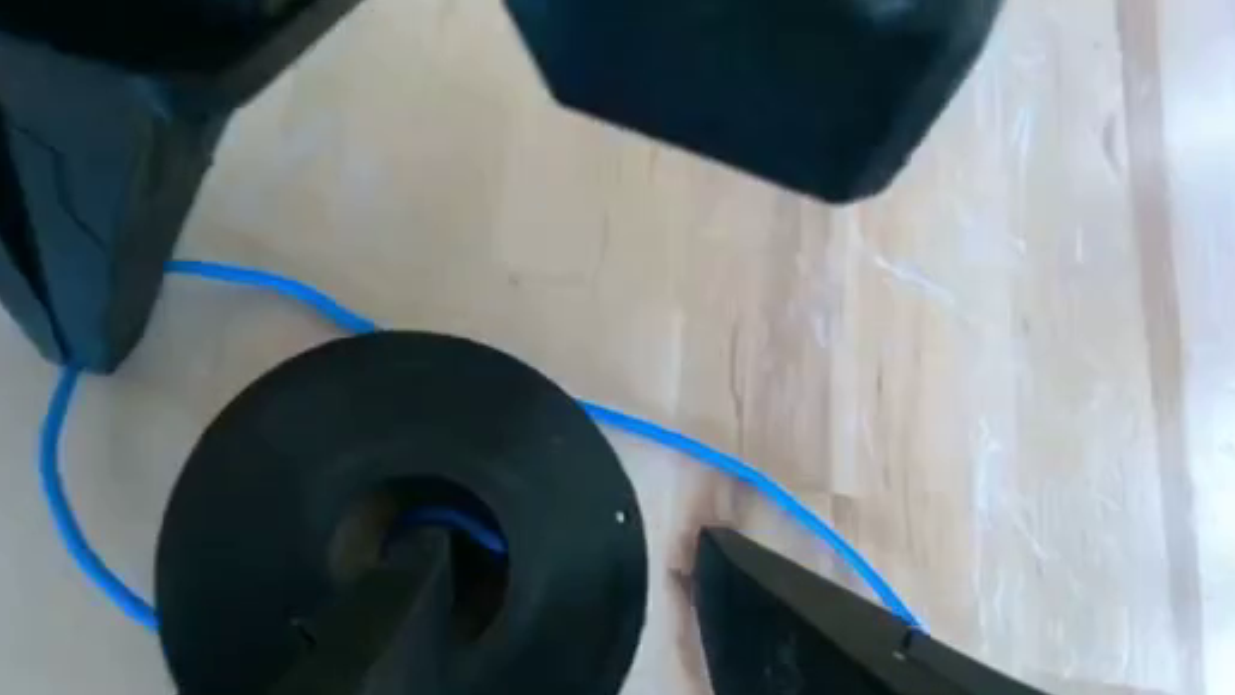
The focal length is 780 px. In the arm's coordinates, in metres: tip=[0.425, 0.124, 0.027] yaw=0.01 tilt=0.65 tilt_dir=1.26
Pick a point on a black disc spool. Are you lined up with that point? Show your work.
Black disc spool: at (399, 422)
Going straight down, the gripper lands at: (579, 558)
Offset right in the image ~ -0.026 m
Offset up in the image ~ 0.017 m
Image right, in the arm's axes = (cos(yaw), sin(yaw)) = (cos(0.01), sin(0.01)) = (1.000, 0.010)
Image up, in the arm's axes = (-sin(yaw), cos(yaw)) = (-0.010, 1.000)
Move = offset right * image right + offset up * image up = -0.026 * (1.000, 0.010) + 0.017 * (-0.010, 1.000) = (-0.026, 0.017) m
New position = tip + move = (0.425, 0.124) + (-0.026, 0.017) = (0.399, 0.141) m
Length of the move = sqrt((-0.026)**2 + 0.017**2) = 0.031 m
Lined up (within 0.02 m)? 0.031 >= 0.02, so no
